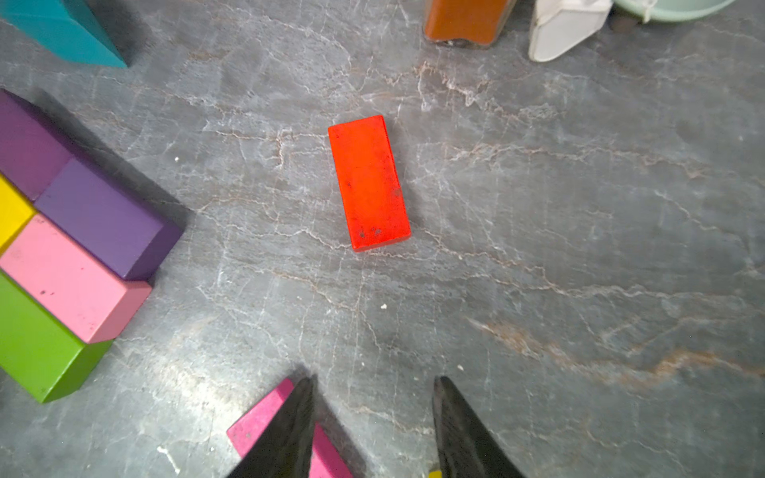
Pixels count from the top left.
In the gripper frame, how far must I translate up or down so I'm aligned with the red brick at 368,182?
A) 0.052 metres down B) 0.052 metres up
B) 0.052 metres up
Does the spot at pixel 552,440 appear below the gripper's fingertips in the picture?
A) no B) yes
B) yes
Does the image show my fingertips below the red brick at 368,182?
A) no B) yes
B) yes
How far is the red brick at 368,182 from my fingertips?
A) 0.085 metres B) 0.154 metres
A) 0.085 metres
